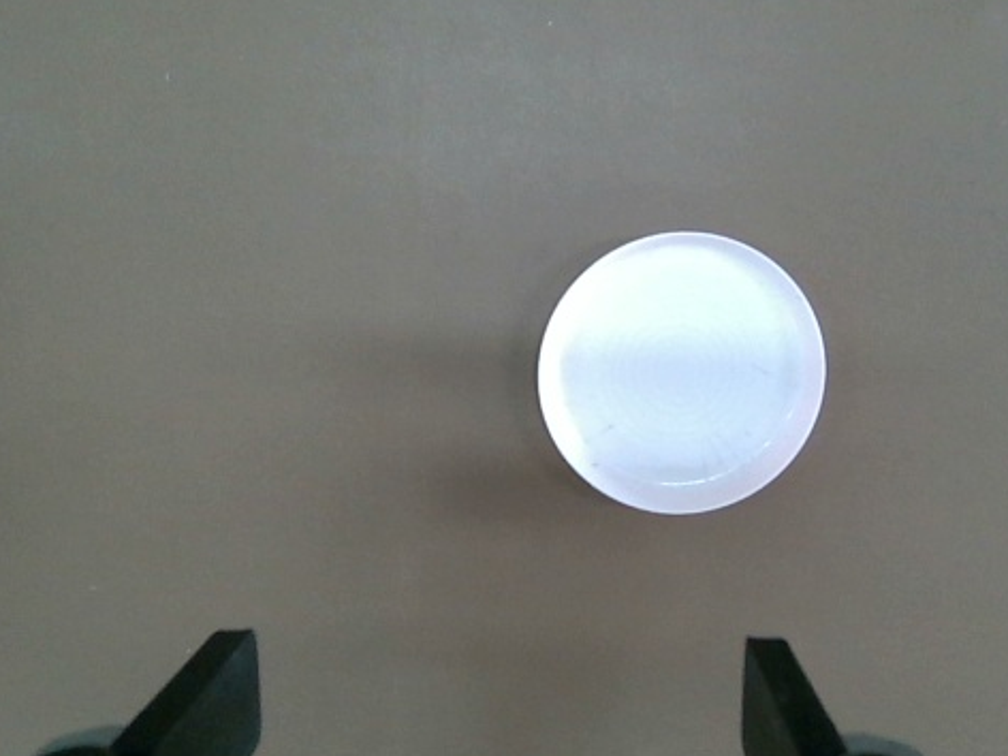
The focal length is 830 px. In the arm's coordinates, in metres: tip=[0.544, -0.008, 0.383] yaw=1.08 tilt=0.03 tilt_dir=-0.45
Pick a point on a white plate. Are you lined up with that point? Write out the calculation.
White plate: at (682, 372)
Going straight down, the gripper lands at: (539, 362)
Offset right in the image ≈ 0.094 m
Offset up in the image ≈ -0.010 m
Image right, in the arm's axes = (cos(yaw), sin(yaw)) = (cos(1.08), sin(1.08)) = (0.471, 0.882)
Image up, in the arm's axes = (-sin(yaw), cos(yaw)) = (-0.882, 0.471)
Move = offset right × image right + offset up × image up = 0.094 × (0.471, 0.882) + (-0.010) × (-0.882, 0.471) = (0.053, 0.078) m
Goal = tip + move = (0.544, -0.008) + (0.053, 0.078) = (0.597, 0.070) m
Distance to move = √(0.053² + 0.078²) = 0.094 m
Lined up (within 0.02 m)? 0.094 ≥ 0.02, so no
